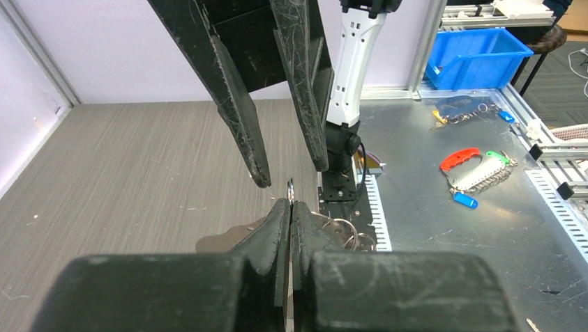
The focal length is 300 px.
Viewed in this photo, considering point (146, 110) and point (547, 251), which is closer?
point (547, 251)

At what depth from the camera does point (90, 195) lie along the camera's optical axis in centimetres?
66.0

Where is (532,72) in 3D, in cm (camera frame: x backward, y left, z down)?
(-166.1, -132.8, -52.4)

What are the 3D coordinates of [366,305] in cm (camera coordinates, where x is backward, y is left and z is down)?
(-3.1, -0.7, 1.4)

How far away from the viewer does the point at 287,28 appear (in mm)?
133

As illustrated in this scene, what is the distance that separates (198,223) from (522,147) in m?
0.769

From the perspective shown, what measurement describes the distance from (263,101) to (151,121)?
12.39 inches

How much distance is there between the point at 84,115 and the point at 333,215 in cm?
76.5

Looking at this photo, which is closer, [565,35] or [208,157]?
[208,157]

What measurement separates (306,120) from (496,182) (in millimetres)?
675

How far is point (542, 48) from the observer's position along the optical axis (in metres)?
1.413

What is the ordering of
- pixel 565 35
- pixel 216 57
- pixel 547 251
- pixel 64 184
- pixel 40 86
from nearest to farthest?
pixel 216 57 < pixel 547 251 < pixel 64 184 < pixel 40 86 < pixel 565 35

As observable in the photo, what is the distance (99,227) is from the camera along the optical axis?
607 millimetres

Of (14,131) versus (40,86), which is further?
(40,86)

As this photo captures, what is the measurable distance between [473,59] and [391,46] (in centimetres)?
22.4

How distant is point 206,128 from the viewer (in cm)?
80.4

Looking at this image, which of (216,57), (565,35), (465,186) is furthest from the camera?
(565,35)

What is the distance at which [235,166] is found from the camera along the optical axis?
0.710 m

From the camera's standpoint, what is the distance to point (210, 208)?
63.0cm

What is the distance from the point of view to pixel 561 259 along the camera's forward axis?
53.0cm

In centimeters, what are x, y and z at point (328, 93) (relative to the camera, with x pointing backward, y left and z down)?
(-18.3, -2.1, -4.4)

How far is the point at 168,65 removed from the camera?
83.1 centimetres

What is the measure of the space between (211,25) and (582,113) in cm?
286.2
